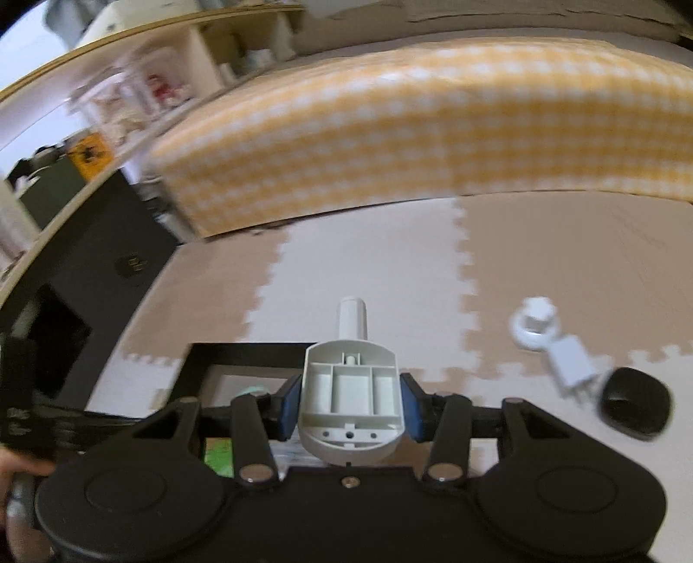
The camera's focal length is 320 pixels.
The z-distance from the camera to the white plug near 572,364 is 8.9 in.
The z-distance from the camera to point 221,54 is 39.3 in.
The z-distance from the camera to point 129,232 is 21.5 in.
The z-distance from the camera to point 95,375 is 17.9 in.
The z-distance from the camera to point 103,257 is 19.1 in.
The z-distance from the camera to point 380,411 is 5.1 in.
